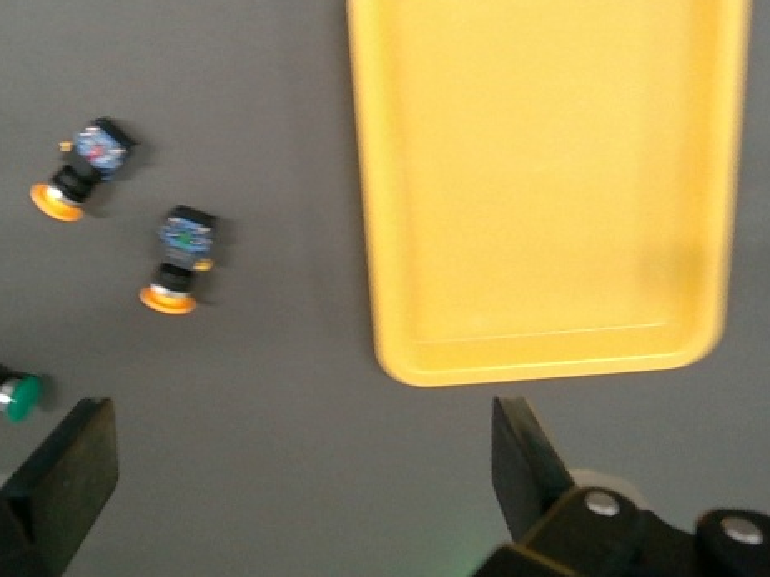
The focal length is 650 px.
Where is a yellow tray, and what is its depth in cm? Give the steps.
Pixel: (549, 78)
Edges: (362, 168), (737, 139)
Size in the image = √((737 - 362)² + (168 - 139)²) = 376 px
Physical size ≈ 26.9 cm
Depth = focal length · physical size / size in the image = 650 · 26.9 / 376 = 46.5 cm
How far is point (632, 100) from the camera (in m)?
0.472
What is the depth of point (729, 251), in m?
0.506
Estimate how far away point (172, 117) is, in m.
0.489
